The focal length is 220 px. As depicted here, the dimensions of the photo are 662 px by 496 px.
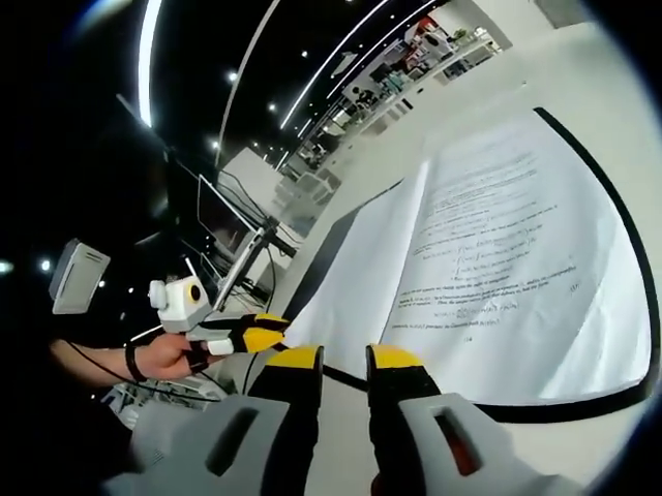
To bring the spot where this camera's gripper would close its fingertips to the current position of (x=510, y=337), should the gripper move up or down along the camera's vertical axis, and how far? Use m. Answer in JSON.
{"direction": "up", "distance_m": 0.019}

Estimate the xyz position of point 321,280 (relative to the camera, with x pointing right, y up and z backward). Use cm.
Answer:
(-2.9, -4.6, -35.9)

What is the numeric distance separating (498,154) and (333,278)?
26.9cm

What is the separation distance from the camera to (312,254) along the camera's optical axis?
50.3cm

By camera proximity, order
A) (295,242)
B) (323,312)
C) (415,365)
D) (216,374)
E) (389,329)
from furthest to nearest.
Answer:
1. (295,242)
2. (216,374)
3. (323,312)
4. (389,329)
5. (415,365)

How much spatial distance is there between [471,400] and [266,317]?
28.4 cm

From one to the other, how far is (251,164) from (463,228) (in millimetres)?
5058

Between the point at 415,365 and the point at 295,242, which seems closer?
the point at 415,365

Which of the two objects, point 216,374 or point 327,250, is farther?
point 216,374

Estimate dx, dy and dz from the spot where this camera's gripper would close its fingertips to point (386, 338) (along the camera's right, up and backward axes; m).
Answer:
(0.032, -0.004, -0.030)

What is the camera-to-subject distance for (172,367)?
0.702ft

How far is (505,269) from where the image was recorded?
10.4 centimetres

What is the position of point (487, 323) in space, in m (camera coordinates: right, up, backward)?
(0.081, -0.039, -0.095)

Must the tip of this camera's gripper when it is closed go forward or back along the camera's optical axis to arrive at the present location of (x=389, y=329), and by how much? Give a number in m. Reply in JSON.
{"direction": "forward", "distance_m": 0.034}

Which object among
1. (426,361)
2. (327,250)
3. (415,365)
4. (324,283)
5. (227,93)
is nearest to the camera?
(415,365)

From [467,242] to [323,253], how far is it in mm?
321

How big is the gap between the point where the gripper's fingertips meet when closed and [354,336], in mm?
66

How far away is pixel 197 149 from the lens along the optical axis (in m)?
3.070

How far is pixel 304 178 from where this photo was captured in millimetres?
3277

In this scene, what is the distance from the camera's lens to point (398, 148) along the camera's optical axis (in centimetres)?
52.2

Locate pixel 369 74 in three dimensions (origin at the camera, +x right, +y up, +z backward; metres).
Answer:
(0.769, 4.453, -4.094)

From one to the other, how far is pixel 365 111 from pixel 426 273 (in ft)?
18.127

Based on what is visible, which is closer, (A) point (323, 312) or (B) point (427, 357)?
(B) point (427, 357)

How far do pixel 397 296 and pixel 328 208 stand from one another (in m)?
0.584

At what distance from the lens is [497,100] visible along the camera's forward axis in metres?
0.236

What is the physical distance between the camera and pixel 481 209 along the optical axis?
0.494 feet

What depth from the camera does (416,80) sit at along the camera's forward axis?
6.988 ft
